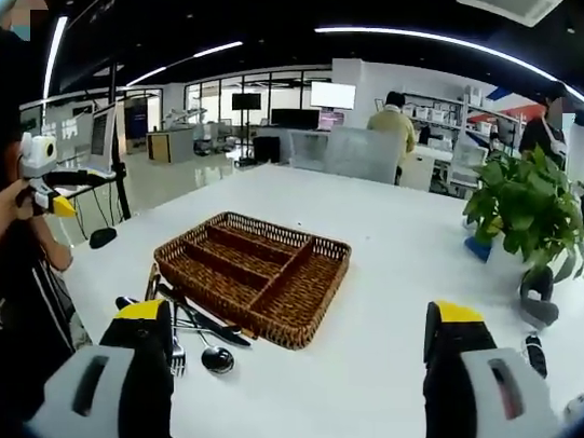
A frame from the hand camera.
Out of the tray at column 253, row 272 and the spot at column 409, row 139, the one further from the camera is the spot at column 409, row 139.
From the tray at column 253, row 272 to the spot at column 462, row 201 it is 44.0 inches.
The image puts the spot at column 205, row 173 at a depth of 159.9 inches.
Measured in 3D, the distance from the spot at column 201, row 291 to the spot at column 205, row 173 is 161.9 inches.
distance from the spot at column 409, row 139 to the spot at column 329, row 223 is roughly 78.2 inches
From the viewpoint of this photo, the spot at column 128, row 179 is 142.8 inches away.
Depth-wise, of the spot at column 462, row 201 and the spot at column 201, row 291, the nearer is the spot at column 201, row 291.
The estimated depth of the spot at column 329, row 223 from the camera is 28.2 inches.
